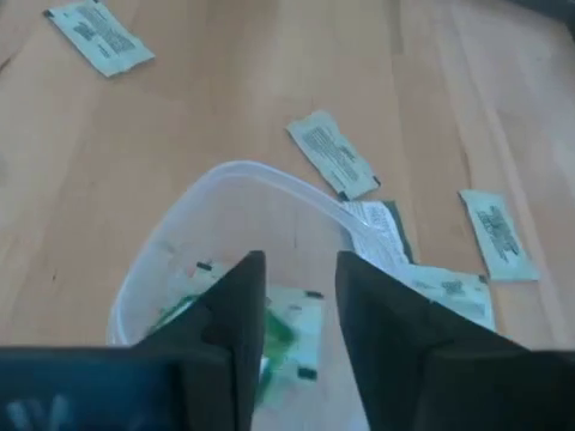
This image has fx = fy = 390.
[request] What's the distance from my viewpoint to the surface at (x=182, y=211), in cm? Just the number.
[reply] 18.5
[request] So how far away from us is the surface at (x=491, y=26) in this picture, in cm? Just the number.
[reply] 39.7
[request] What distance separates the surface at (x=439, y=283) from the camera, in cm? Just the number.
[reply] 21.1
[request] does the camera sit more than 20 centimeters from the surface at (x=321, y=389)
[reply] no
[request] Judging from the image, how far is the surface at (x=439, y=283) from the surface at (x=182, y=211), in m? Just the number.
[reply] 0.140
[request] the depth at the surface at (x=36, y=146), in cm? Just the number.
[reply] 17.5
